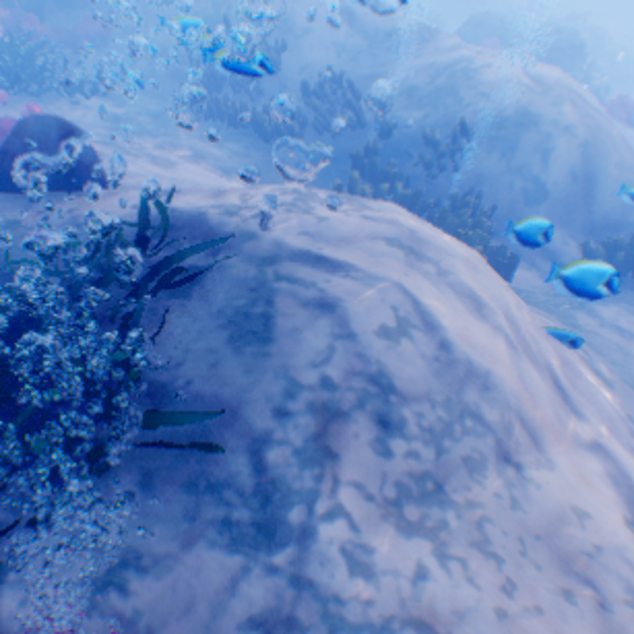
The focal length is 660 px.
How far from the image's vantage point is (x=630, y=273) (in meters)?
11.4

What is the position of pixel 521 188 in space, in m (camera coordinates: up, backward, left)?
(2.34, -12.39, -3.57)

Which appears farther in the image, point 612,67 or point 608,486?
point 612,67

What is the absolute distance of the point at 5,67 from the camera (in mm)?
15572

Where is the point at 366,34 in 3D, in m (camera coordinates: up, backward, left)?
(6.89, -16.02, -1.11)

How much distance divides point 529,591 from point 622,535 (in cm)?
112

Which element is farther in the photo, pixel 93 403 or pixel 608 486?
pixel 608 486

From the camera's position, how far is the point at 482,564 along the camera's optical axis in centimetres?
444

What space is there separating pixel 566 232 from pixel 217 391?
30.5 ft

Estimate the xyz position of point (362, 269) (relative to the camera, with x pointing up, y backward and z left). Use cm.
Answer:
(42, -567, -35)

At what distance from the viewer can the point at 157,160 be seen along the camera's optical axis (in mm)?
11034

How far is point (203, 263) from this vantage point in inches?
229

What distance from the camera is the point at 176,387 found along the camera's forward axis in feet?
16.0

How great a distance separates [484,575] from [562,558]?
0.70 m

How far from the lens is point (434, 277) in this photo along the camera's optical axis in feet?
19.5

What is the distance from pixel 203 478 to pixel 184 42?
4501mm

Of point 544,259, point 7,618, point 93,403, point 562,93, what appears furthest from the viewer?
point 562,93

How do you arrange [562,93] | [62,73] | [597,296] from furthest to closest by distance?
[62,73] > [562,93] > [597,296]

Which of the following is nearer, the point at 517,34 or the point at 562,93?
the point at 562,93

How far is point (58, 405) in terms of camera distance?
4.92 meters

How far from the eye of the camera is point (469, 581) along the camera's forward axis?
171 inches

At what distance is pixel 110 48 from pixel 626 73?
26.6 m

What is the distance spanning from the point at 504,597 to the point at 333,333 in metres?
2.07
